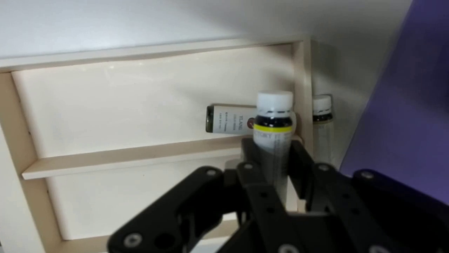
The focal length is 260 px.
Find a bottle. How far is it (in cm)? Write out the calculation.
Location: (273, 123)
Edge pixels: (257, 145), (289, 148)
Size in the image = sqrt((289 - 257)^2 + (148 - 145)^2) = 32 px
Physical size ≈ 2.0 cm
Distance = focal length * physical size / size in the image = 260 * 2.0 / 32 = 16.2 cm
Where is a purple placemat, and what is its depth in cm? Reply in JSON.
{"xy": [400, 143], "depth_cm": 25.5}
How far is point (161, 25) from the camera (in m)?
0.219
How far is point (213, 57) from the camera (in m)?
0.224
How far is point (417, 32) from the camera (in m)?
0.231
